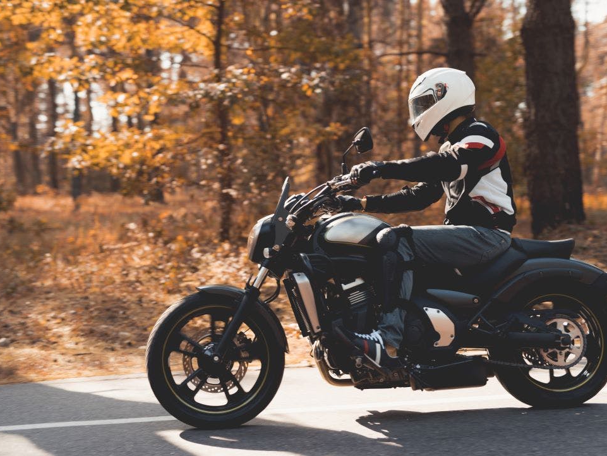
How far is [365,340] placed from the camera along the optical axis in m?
4.27

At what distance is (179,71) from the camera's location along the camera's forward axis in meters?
11.7

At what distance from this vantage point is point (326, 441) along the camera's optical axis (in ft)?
13.4

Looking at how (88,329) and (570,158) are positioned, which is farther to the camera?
(570,158)

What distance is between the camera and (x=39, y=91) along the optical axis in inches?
1142

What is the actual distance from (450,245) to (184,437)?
195 cm

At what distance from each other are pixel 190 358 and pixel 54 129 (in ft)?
25.9

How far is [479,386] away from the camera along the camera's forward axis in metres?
4.45

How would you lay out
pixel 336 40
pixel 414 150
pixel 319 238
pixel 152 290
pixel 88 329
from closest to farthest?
1. pixel 319 238
2. pixel 88 329
3. pixel 152 290
4. pixel 336 40
5. pixel 414 150

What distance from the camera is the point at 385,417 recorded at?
4.53 metres

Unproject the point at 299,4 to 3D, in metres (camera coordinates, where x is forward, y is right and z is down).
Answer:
(12.06, -0.06, -3.68)

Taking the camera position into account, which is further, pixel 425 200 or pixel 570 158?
pixel 570 158

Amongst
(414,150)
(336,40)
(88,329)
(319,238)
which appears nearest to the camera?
(319,238)

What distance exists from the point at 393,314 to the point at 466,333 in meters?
0.52

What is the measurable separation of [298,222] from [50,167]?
110 feet

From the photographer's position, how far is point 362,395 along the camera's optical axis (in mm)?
5061

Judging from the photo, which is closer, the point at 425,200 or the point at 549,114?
the point at 425,200

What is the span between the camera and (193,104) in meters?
10.5

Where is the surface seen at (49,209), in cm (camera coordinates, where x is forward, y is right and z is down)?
(2634, -910, -68)

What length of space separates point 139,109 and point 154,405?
7163mm

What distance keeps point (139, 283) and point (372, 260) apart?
20.8 feet

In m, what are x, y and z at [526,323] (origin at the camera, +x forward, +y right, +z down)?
(4.61, 1.41, 0.60)

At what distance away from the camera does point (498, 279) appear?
4573mm
